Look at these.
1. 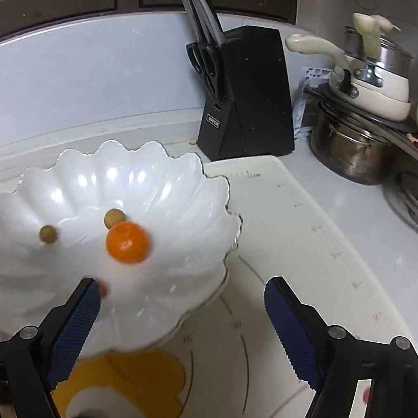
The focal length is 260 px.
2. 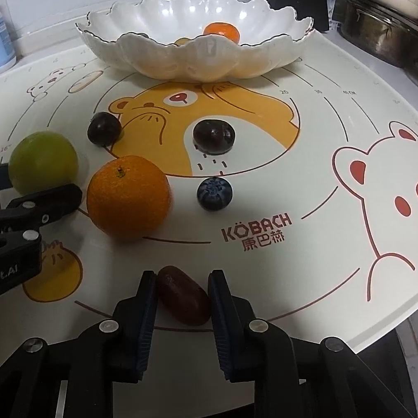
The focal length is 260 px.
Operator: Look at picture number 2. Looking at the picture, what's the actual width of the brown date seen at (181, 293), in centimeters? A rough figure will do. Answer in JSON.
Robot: {"answer_cm": 2}
